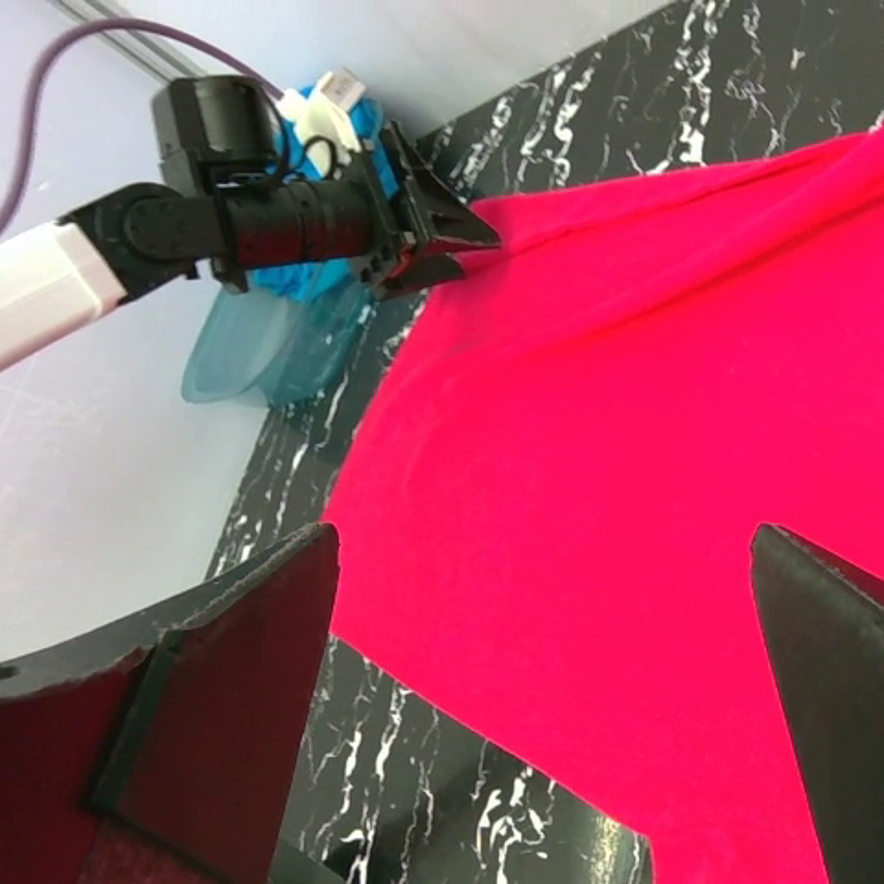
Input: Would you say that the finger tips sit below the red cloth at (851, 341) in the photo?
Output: yes
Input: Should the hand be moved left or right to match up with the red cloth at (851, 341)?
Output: right
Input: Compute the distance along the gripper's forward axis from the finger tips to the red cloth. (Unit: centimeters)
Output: 19
